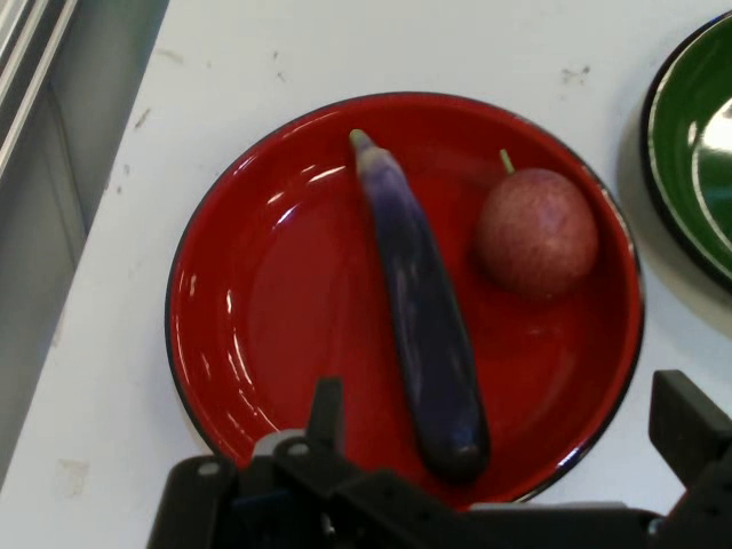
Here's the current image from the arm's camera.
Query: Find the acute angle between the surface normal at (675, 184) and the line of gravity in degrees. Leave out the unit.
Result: 47
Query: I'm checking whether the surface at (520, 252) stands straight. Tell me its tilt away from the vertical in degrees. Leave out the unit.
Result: 44
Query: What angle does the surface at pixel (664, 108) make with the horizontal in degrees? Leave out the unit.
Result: 44
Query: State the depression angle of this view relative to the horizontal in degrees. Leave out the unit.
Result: 64
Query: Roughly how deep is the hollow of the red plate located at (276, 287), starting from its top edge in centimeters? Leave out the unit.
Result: 3.5
